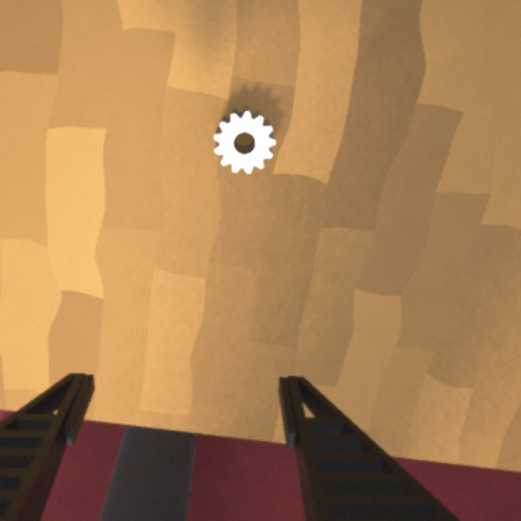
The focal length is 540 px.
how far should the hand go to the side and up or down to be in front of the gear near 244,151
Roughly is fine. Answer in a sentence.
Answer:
Shift 17 millimetres to the right and 29 millimetres up.
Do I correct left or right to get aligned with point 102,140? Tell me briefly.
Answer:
Looks like left.
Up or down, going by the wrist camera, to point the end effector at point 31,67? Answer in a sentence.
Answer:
Shift up, then it points at point 31,67.
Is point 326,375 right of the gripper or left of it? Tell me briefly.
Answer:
Point 326,375? right.
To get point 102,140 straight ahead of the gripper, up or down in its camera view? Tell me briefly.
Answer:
Needs to go up.
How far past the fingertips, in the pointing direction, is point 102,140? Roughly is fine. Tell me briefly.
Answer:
135 millimetres ahead.
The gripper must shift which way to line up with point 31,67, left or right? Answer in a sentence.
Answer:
That's left.
